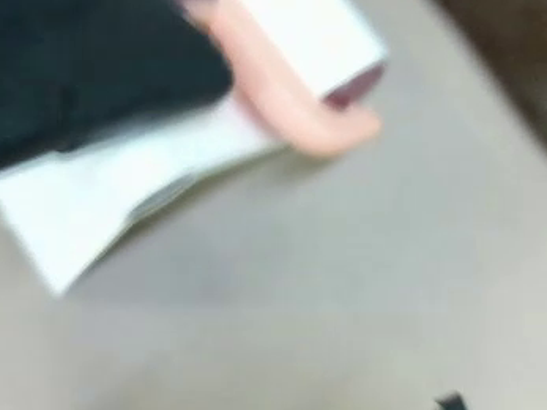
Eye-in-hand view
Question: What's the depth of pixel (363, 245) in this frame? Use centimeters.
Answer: That's 24.0 centimeters.

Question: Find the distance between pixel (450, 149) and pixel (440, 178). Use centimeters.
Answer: The distance is about 1.5 centimeters.

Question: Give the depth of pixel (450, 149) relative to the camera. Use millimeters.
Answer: It's 247 millimeters away.

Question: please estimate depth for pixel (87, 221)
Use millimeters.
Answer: Looks like 193 millimeters.

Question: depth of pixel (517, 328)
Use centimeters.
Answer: Approximately 24.2 centimeters.

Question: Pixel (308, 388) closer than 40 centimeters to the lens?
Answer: Yes.

